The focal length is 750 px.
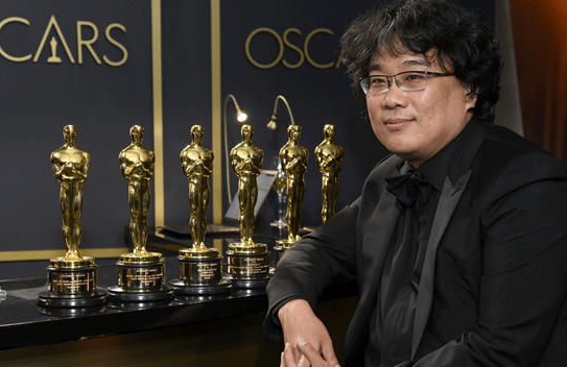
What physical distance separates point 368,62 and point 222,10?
10.4 feet

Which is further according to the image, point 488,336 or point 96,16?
point 96,16

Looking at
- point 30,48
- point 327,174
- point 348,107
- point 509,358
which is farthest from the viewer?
point 348,107

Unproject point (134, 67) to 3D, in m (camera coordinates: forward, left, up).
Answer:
(4.57, 0.91, 0.71)

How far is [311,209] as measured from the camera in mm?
5031

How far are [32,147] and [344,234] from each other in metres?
2.93

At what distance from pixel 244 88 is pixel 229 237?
135cm

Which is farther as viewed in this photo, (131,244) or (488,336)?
(131,244)

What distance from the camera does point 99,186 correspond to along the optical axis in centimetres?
453

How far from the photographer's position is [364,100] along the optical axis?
1.94 metres

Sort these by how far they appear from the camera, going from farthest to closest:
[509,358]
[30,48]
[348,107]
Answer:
[348,107], [30,48], [509,358]

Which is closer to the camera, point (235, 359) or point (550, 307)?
point (550, 307)

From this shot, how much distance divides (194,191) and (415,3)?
2.26 feet

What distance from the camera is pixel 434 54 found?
5.40 feet

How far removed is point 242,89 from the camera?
483 cm

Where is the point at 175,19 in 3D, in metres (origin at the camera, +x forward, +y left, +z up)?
(4.66, 0.67, 1.02)

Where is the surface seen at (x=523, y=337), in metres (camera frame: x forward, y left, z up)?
(1.36, -0.43, -0.28)

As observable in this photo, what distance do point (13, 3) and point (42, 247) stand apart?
1.42 m

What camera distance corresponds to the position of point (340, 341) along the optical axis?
2.14 meters

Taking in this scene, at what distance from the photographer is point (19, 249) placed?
4327 millimetres

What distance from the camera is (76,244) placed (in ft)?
5.62

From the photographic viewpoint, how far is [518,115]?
523cm

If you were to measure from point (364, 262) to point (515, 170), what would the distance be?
0.45 metres
